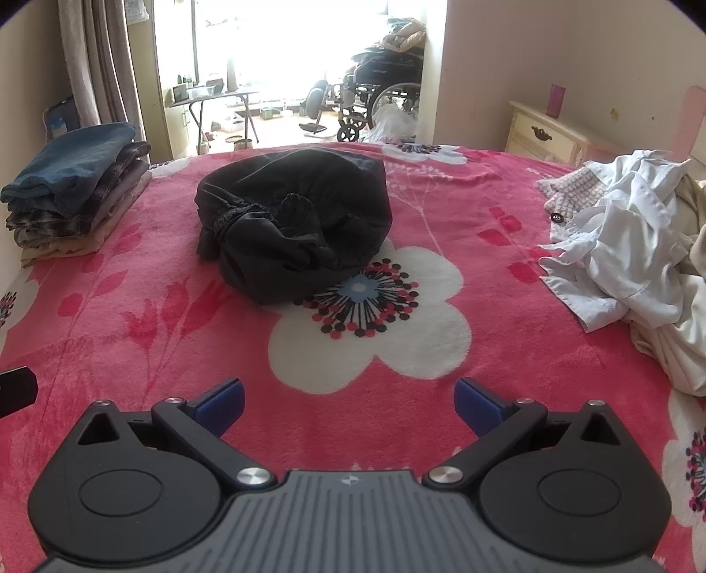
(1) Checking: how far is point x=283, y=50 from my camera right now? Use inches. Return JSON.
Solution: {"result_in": 86.3}
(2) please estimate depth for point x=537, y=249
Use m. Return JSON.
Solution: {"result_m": 0.423}
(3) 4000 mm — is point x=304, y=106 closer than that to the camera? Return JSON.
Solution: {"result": true}
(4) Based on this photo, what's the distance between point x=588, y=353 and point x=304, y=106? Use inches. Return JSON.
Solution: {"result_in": 89.0}
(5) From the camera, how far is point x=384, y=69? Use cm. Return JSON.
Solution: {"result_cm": 152.6}
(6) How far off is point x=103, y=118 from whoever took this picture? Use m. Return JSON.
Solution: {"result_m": 0.941}
